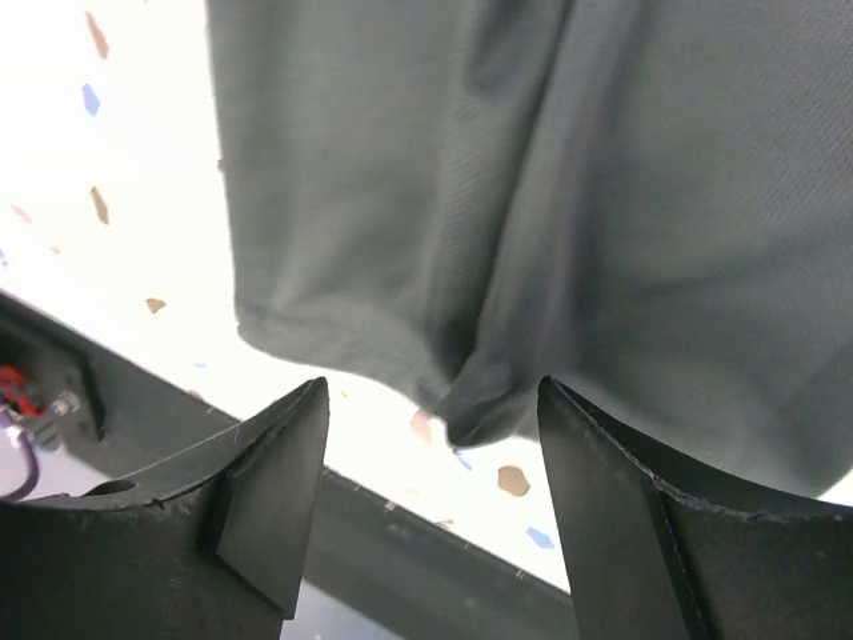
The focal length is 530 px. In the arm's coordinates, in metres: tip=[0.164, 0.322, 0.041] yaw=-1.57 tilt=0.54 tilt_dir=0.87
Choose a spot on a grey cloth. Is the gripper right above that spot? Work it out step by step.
Grey cloth: pixel (489, 196)
Going straight down, the gripper lands at: (447, 371)
Error right in the picture: about 0.009 m
Error up in the picture: about 0.054 m
Picture right, in the arm's axes = (cos(yaw), sin(yaw)) = (cos(-1.57), sin(-1.57)) = (0.001, -1.000)
Picture up, in the arm's axes = (-sin(yaw), cos(yaw)) = (1.000, 0.001)
Move = error right * picture right + error up * picture up = 0.009 * (0.001, -1.000) + 0.054 * (1.000, 0.001) = (0.054, -0.009) m
Target = tip + move = (0.164, 0.322) + (0.054, -0.009) = (0.218, 0.313) m
Length of the move = sqrt(0.054^2 + (-0.009)^2) = 0.055 m
Lined up (within 0.02 m)? 0.055 >= 0.02, so no
